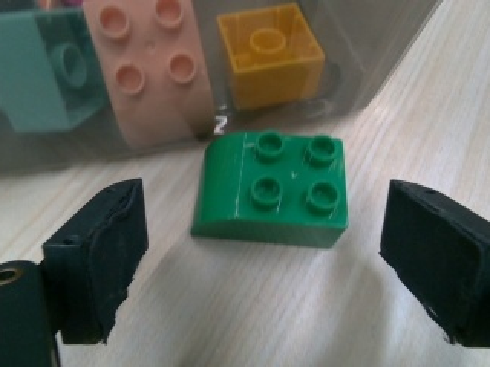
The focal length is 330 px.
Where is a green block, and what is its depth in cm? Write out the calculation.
Pixel: (273, 185)
Edge pixels: (268, 240), (277, 134)
Apparent size = √((277 − 268)² + (240 − 134)²) = 106 px
Physical size ≈ 3.4 cm
Depth = focal length × physical size / apparent size = 330 × 3.4 / 106 = 10.6 cm
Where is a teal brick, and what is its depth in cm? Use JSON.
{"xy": [34, 64], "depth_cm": 8.4}
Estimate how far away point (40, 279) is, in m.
0.062
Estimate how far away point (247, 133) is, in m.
0.111
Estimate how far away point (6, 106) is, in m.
0.094
